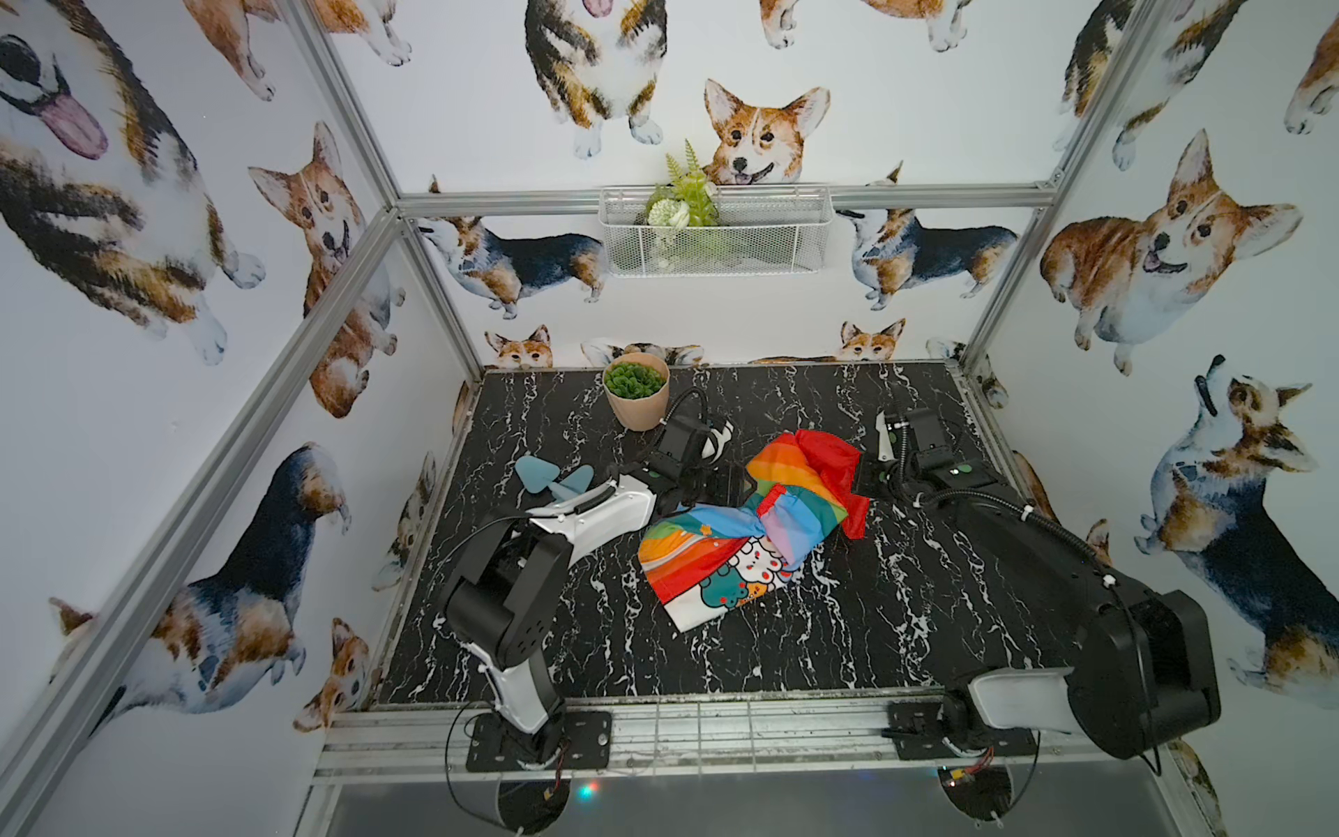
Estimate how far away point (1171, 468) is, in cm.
75.6
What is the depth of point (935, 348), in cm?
126.7
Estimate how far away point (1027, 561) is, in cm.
51.8
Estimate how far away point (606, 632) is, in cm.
85.4
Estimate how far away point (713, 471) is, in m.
0.801
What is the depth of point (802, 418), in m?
1.144
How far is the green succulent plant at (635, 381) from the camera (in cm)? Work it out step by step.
Actual size ≈ 12.3 cm
Opposite edges: (605, 381), (665, 381)
Size in pixels = 665 - 605 = 60 px
Focal length ≈ 520 px
Distance from the camera = focal length * actual size / size in pixels = 520 * 12.3 / 60 = 106.6 cm
